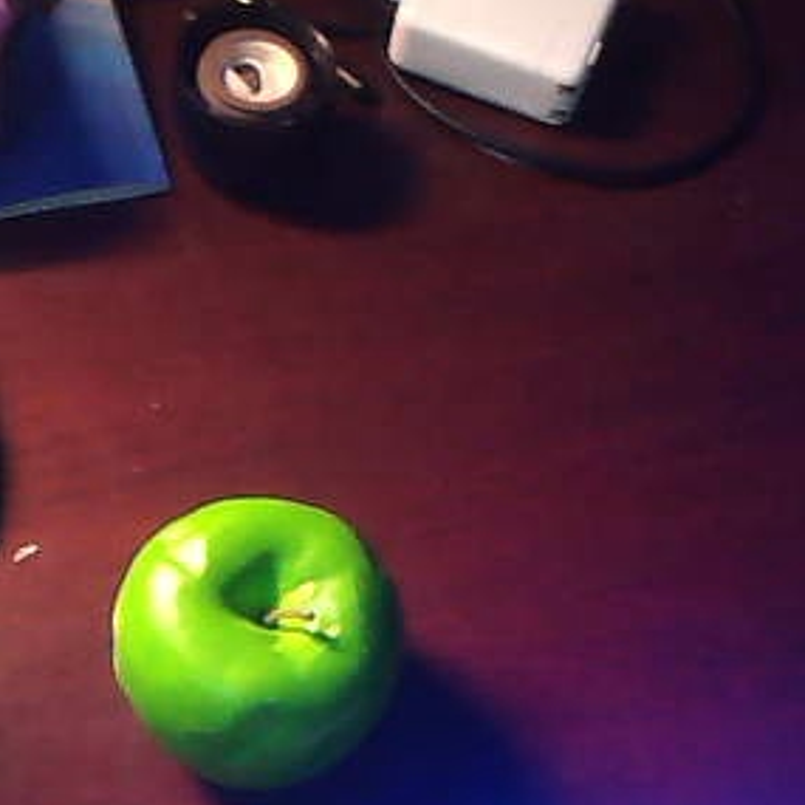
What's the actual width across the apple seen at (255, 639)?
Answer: Just about 0.077 meters.
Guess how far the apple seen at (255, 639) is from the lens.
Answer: Depth: 0.332 meters.
